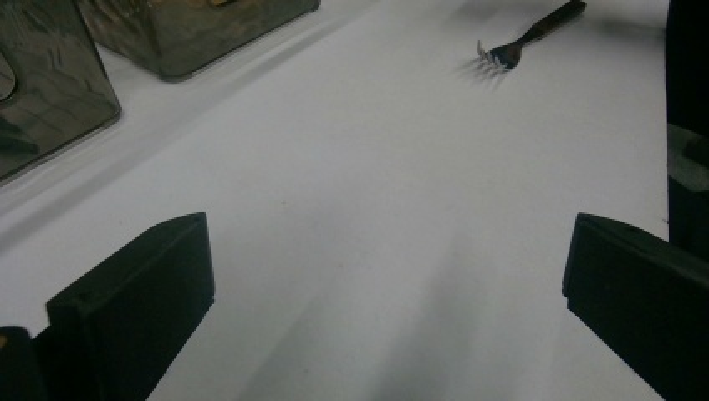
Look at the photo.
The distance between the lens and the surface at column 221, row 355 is 12.0cm.
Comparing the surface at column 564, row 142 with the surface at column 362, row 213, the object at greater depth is the surface at column 564, row 142.
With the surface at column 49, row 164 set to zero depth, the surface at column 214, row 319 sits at -3.3cm.
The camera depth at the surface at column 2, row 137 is 14.2cm.
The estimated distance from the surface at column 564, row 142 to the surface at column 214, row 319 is 21.2cm.
